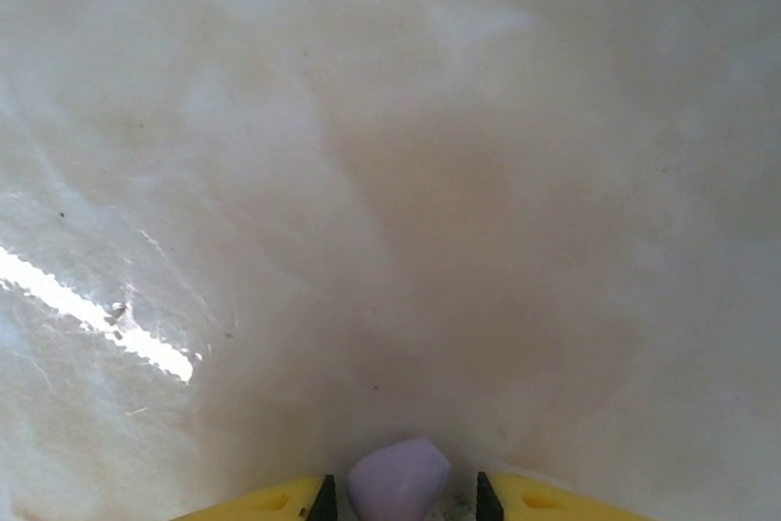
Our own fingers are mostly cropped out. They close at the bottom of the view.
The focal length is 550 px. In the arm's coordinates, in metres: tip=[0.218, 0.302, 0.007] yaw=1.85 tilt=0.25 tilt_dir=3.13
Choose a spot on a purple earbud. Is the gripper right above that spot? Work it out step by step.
Purple earbud: pixel (393, 488)
Spot straight below the gripper: (408, 499)
Offset right in the picture ≈ -0.002 m
Offset up in the picture ≈ 0.005 m
Picture right, in the arm's axes = (cos(yaw), sin(yaw)) = (cos(1.85), sin(1.85)) = (-0.276, 0.961)
Picture up, in the arm's axes = (-sin(yaw), cos(yaw)) = (-0.961, -0.276)
Move = offset right × picture right + offset up × picture up = -0.002 × (-0.276, 0.961) + 0.005 × (-0.961, -0.276) = (-0.004, -0.003) m
Goal = tip + move = (0.218, 0.302) + (-0.004, -0.003) = (0.214, 0.299) m
Distance to move = √((-0.004)² + (-0.003)²) = 0.005 m
Lined up (within 0.02 m)? 0.005 < 0.02, so yes
